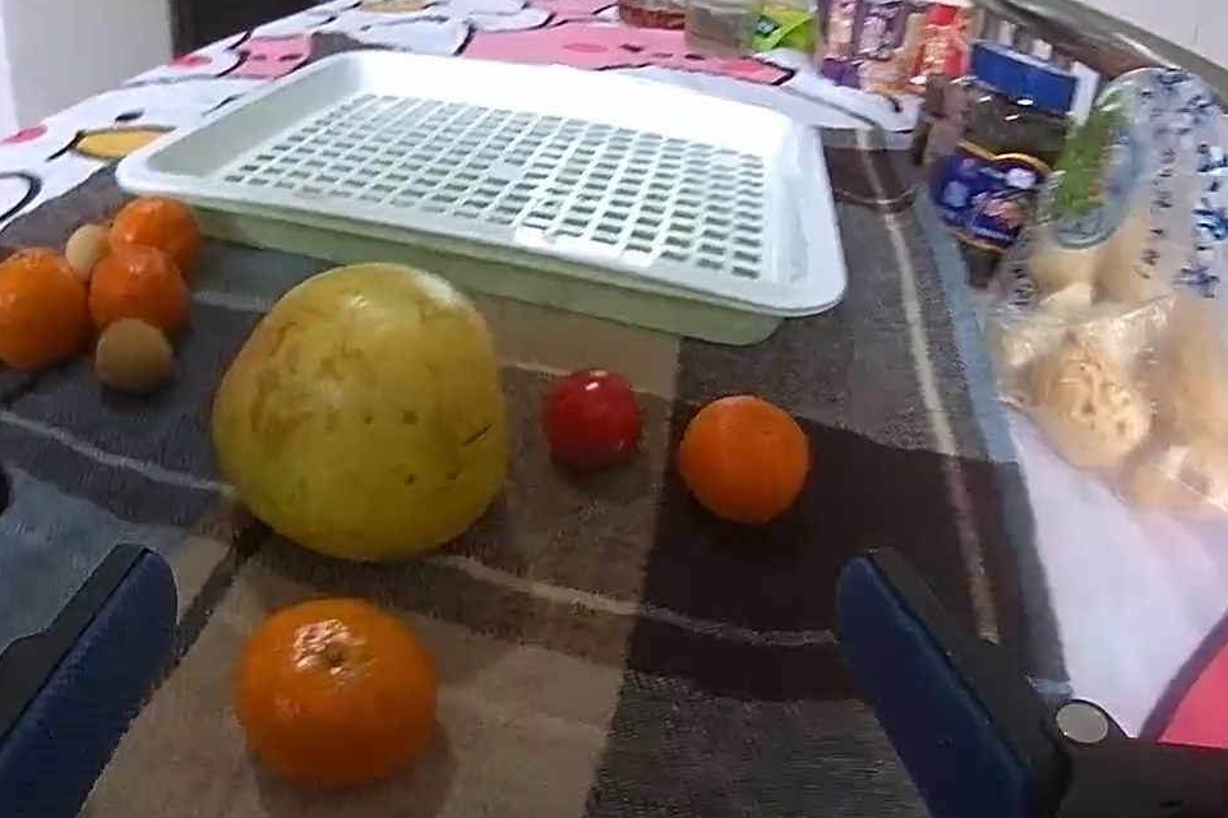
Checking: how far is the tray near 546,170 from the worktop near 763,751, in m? 0.31 meters.
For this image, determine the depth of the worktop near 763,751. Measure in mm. 152 millimeters.
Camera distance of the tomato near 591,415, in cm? 22 centimeters.
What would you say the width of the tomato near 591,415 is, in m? 0.03 meters.
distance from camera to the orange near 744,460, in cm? 20 centimeters.
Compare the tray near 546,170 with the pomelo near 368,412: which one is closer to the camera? The pomelo.
